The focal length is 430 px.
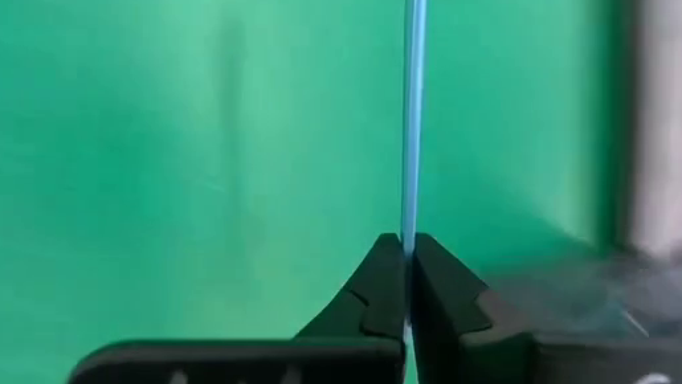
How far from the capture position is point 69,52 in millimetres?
156

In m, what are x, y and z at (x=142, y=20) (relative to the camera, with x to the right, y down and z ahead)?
(-0.074, -0.064, 0.162)

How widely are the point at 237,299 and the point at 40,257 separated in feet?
0.25

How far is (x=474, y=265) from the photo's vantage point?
24.1 cm

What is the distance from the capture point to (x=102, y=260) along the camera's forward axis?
17.1cm

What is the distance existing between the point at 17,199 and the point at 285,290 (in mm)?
108

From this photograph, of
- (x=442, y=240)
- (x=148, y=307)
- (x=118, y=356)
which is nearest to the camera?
(x=118, y=356)

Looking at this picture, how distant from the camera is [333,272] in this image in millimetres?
209

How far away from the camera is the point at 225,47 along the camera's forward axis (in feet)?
0.57

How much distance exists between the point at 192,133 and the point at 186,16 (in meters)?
0.04

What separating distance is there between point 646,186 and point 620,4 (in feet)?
0.38

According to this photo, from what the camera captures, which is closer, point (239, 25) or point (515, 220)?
point (239, 25)

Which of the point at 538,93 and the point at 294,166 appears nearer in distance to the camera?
the point at 294,166

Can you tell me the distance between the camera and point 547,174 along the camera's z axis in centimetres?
24.9

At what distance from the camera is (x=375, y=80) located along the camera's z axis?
0.656ft

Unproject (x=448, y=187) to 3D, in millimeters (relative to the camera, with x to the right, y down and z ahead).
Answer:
(57, -2, 225)

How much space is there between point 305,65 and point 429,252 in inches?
4.75

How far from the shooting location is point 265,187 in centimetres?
19.0

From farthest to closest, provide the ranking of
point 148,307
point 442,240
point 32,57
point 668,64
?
1. point 668,64
2. point 442,240
3. point 148,307
4. point 32,57

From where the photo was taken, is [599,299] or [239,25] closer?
[239,25]

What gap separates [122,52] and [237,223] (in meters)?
0.08

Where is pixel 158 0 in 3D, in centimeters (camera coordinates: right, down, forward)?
(-6.8, -7.2, 16.2)

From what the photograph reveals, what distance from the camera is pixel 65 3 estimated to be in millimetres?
152
